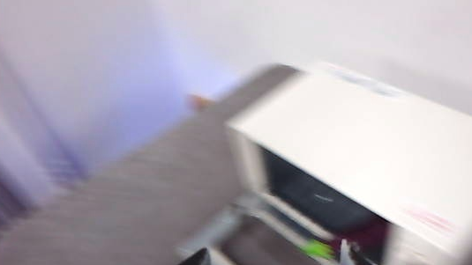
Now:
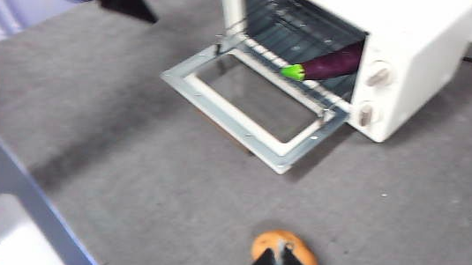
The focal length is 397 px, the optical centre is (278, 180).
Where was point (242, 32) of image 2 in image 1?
[263, 188]
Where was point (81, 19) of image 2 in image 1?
[105, 180]
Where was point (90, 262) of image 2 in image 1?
out of view
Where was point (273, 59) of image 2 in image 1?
[298, 218]
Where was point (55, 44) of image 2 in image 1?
[78, 211]
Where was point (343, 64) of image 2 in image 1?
[375, 239]
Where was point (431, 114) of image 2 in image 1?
out of view
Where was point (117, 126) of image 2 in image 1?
out of view
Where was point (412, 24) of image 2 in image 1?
[451, 214]
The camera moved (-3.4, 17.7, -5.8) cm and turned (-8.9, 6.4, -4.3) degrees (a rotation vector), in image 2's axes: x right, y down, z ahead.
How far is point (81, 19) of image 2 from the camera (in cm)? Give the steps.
Match in image 1: (105, 180)
Lens distortion: small
Without the rotation = (105, 180) rotated by (8.9, -6.4, 4.3) degrees = (49, 100)
Disparity in y = 100 - 19 = 81 px
Pixels from centre = 100 - 180 = -80 px
Depth = (focal length * move down - pixels from centre * move ahead) / disparity = (397 * 17.7 - (-80) * (-5.8)) / 81 = (7026.9 - 464) / 81 = 6562.9 / 81 = 81.0 cm
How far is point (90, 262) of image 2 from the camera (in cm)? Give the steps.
Match in image 1: out of view, so can't triangulate
Estimated depth ~ 54.5 cm
